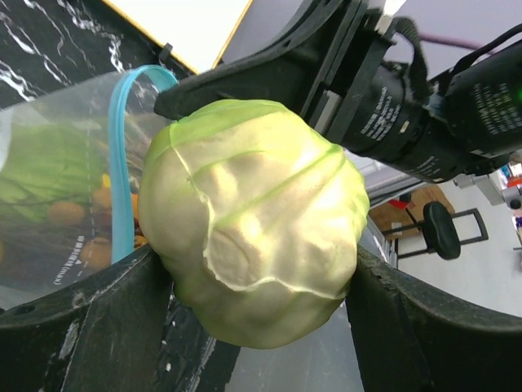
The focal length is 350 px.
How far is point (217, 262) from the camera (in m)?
0.10
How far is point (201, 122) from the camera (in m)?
0.11
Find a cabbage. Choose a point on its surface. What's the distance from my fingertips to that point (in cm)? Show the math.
Where the fingertips would meet: pixel (256, 244), depth ≈ 14.9 cm
Cabbage: pixel (254, 199), depth ≈ 10.1 cm
Forward = object depth - fingertip depth = 10.1 - 14.9 = -4.8 cm
Right of the fingertips ≈ 0.0 cm
Down from the fingertips ≈ -1.9 cm
Distance = √(forward² + right² + down²) = √((-4.8)² + 0.0² + (-1.9)²) = 5.2 cm
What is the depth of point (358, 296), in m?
0.12
